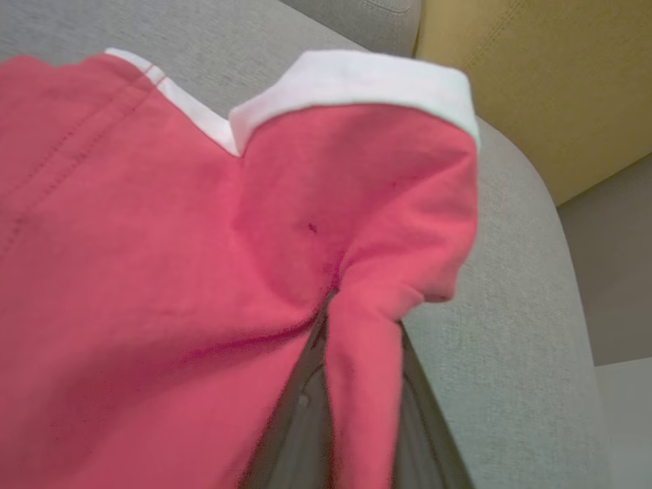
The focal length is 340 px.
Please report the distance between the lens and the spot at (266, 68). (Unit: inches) 8.7
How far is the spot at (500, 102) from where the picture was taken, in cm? 39.2
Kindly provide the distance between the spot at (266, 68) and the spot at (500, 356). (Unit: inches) 8.9
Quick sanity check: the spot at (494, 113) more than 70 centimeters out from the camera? nope
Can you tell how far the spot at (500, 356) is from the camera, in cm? 18.3
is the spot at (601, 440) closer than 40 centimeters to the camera yep
